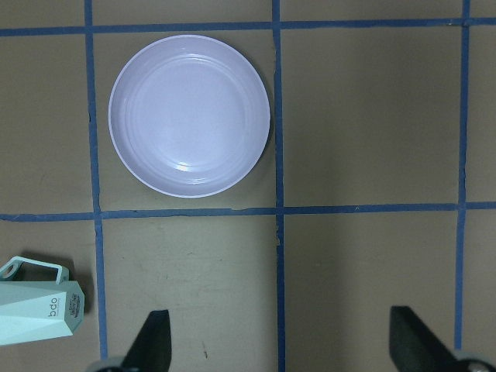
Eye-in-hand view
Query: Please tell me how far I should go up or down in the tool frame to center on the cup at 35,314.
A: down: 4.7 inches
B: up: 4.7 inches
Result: A
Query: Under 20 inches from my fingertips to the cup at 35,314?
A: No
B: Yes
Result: B
